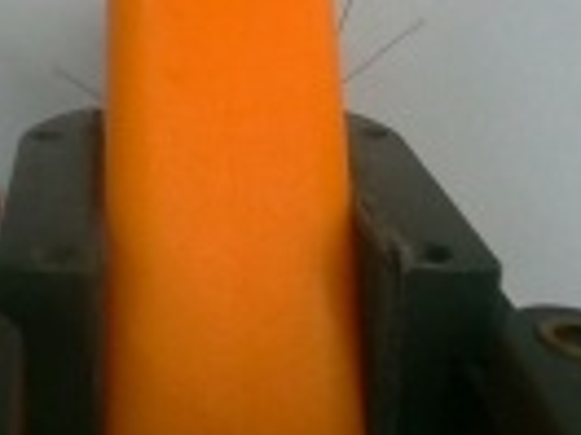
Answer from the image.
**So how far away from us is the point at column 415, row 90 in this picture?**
0.183m

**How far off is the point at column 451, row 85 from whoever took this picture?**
0.185m

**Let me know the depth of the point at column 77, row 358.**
0.077m

